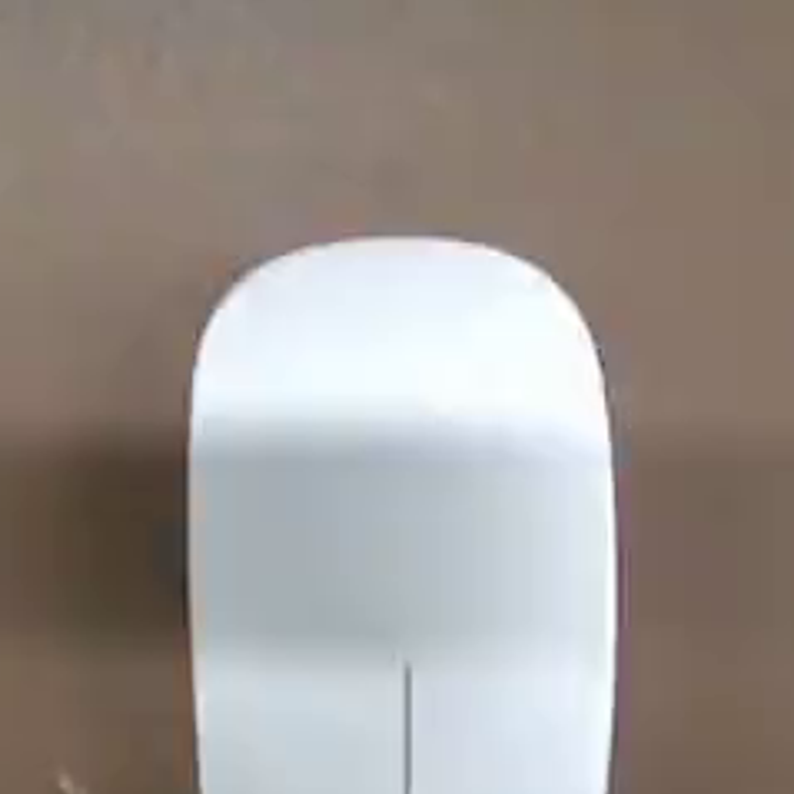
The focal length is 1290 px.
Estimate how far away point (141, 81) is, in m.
0.180
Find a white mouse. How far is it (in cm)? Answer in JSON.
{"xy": [403, 430], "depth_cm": 17.9}
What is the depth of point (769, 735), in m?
0.199
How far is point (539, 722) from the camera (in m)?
0.185
